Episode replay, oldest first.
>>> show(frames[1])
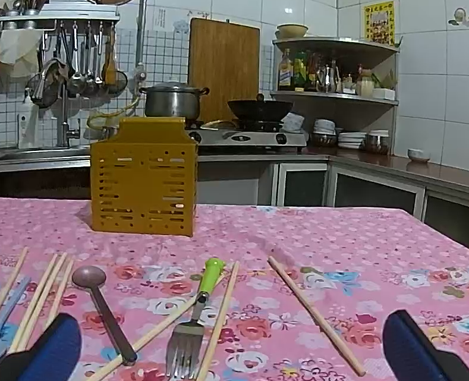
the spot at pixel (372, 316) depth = 0.305 m
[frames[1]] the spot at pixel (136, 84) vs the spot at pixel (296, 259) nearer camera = the spot at pixel (296, 259)
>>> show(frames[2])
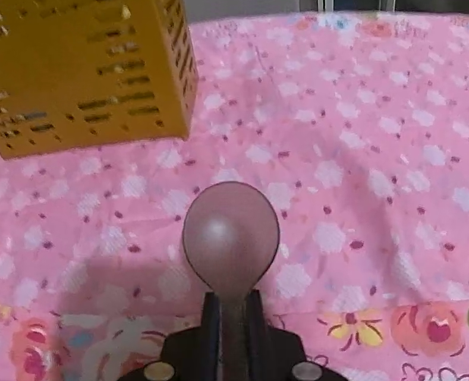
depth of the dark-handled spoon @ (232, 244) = 0.135 m
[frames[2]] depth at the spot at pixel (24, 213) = 0.196 m
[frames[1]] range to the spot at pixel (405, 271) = 0.404 m
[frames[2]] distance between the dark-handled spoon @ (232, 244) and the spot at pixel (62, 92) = 0.145 m
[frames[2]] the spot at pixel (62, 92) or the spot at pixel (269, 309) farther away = the spot at pixel (62, 92)
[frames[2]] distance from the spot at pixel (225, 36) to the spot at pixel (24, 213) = 0.219 m
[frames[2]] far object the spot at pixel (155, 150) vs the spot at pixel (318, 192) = the spot at pixel (155, 150)
